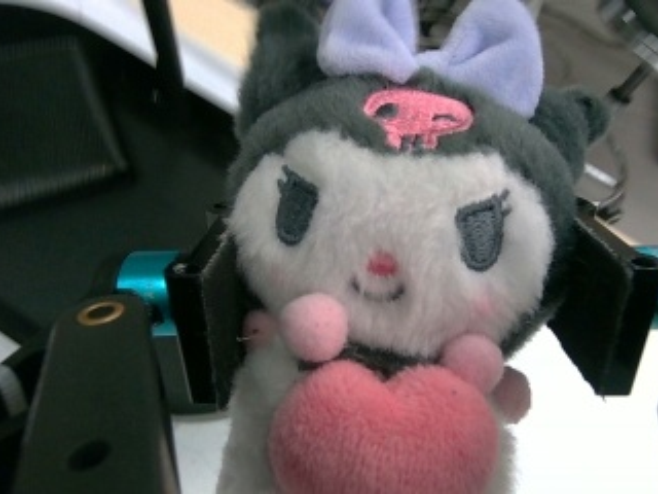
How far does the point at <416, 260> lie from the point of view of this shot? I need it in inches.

2.9

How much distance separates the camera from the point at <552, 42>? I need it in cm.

138.7

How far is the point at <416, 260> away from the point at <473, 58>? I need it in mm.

48

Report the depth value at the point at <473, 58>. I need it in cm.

9.1

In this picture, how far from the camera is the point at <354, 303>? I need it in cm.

7.6

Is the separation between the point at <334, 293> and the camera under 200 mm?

yes

